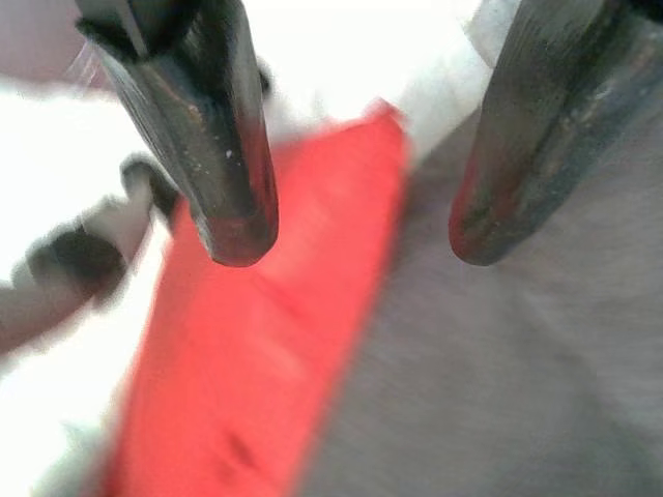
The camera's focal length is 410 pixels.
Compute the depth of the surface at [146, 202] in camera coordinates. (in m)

Approximately 0.54 meters.

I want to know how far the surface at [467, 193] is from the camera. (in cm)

Approximately 9 centimeters.

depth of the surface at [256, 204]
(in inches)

Approximately 3 inches.

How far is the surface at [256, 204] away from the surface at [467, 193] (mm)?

Approximately 49 millimeters.

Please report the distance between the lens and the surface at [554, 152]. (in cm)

Approximately 6 centimeters.

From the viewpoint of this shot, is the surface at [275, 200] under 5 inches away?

Yes.

